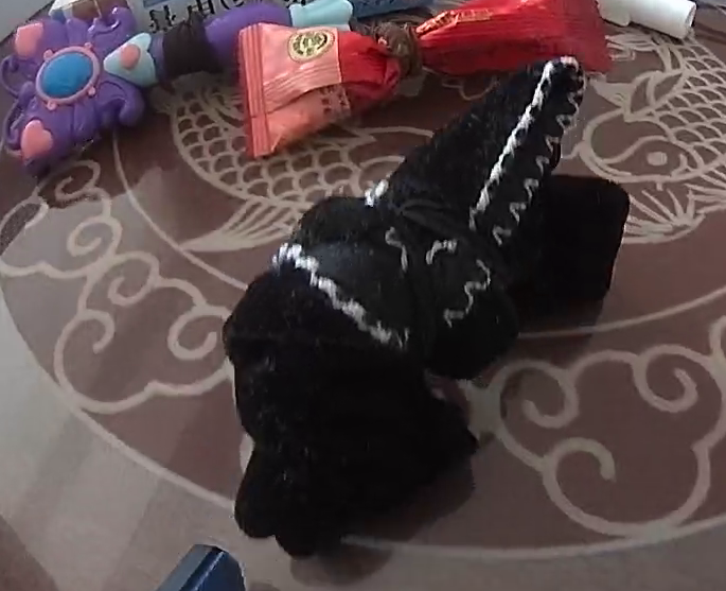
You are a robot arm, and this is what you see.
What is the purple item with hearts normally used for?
It looks like something for children to play with.
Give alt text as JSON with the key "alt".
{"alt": "A black item with white zigzag stitching on a brown patterned surface, with red packets behind it"}
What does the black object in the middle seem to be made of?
It seems to be made of soft, fuzzy fabric.
How far is the purple toy at (75, 88) from where the picture was taken in inches? Leave out the unit.
7.7
Say the depth of point (341, 151). In inches, please. Leave out the unit.
7.6
does point (512, 236) exceed 7 inches in distance from the camera
True or false?
False.
